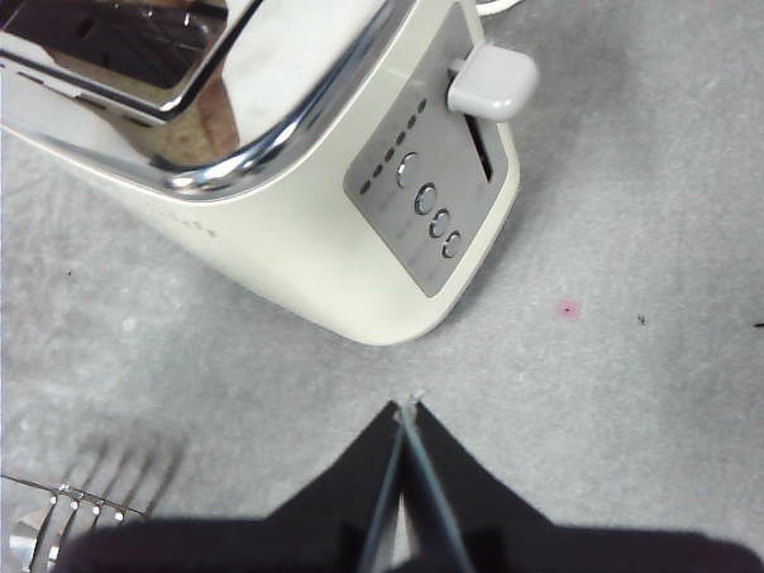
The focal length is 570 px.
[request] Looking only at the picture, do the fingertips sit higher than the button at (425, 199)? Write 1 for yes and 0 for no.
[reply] 0
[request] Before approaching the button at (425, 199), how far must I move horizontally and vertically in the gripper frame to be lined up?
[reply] 5 mm to the right, then 26 mm up
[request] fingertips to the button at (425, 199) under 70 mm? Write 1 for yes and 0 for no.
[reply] 0
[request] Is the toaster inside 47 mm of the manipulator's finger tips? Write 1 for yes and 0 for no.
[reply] 0
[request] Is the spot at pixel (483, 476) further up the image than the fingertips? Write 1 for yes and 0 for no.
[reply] 0
